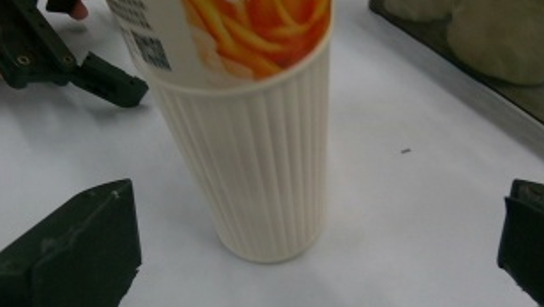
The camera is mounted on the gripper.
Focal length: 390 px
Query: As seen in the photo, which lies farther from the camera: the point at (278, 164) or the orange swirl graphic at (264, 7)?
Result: The point at (278, 164).
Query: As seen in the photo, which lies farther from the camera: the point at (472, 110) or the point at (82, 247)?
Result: The point at (472, 110).
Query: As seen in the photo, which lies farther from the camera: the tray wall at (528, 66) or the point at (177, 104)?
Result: The tray wall at (528, 66).
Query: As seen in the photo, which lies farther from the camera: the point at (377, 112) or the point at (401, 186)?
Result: The point at (377, 112).
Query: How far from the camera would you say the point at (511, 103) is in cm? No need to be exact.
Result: Roughly 23 cm.
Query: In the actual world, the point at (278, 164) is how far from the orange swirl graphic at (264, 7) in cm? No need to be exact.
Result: Roughly 6 cm.
